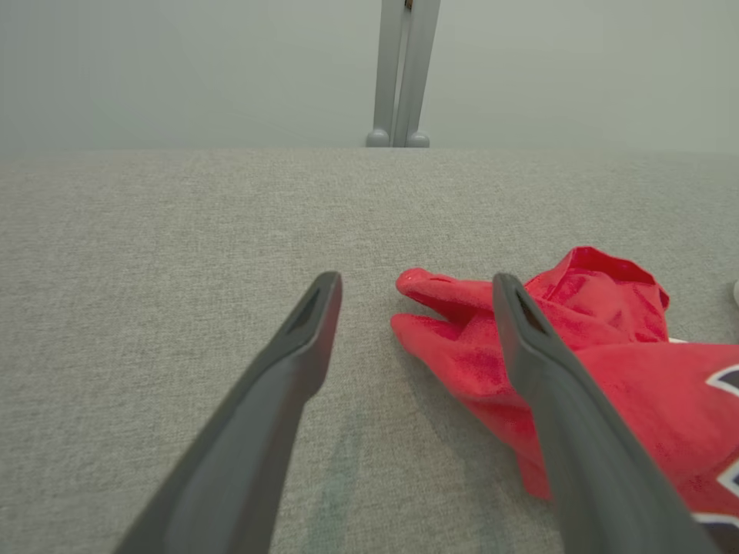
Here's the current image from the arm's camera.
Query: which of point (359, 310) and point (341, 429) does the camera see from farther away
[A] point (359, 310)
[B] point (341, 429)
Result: A
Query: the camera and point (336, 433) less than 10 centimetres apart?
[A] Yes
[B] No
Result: B
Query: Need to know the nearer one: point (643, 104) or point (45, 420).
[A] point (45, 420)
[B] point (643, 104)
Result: A
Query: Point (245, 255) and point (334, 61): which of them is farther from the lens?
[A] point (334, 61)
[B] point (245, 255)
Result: A
